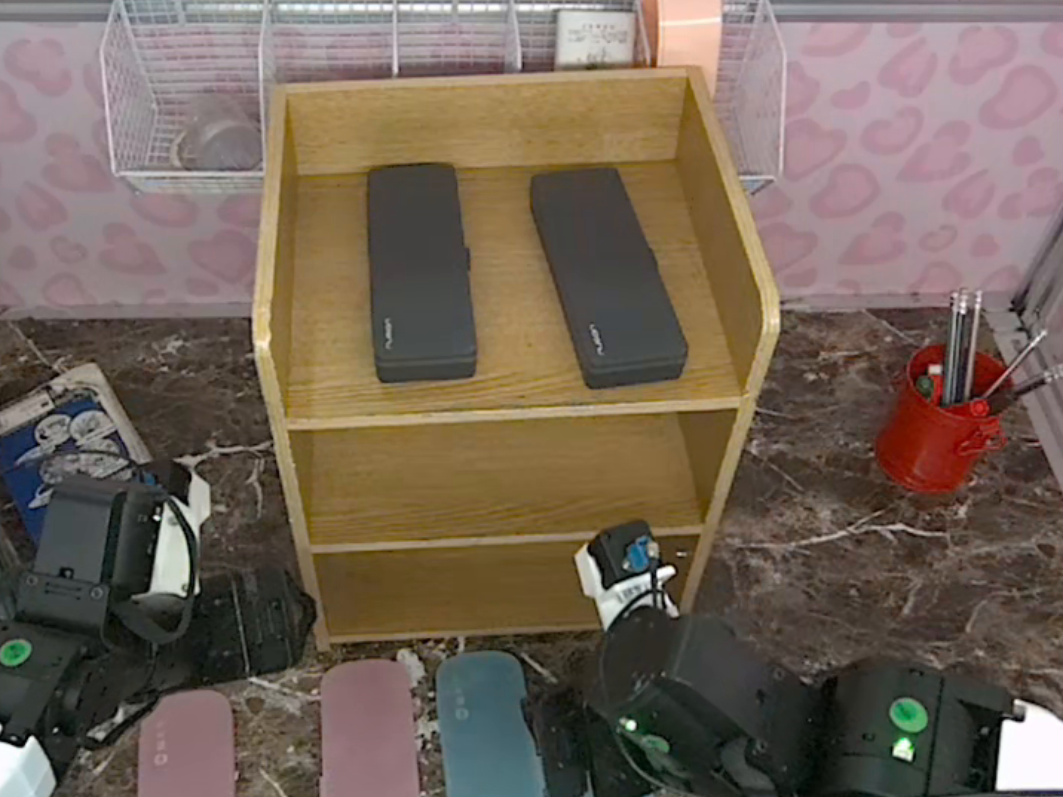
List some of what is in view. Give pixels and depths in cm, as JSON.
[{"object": "red pen holder cup", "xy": [940, 422], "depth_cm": 102.7}]
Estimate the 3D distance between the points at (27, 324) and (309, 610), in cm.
64.9
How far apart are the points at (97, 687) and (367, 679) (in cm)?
42.4
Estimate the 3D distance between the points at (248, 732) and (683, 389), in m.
0.470
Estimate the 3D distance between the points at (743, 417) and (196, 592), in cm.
37.7
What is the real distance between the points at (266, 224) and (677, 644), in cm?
39.4
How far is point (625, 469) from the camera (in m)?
0.883
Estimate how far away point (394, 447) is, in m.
0.902
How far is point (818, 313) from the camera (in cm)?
123.4
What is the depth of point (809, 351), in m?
1.198
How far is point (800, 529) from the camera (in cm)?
105.3
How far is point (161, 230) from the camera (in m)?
1.195
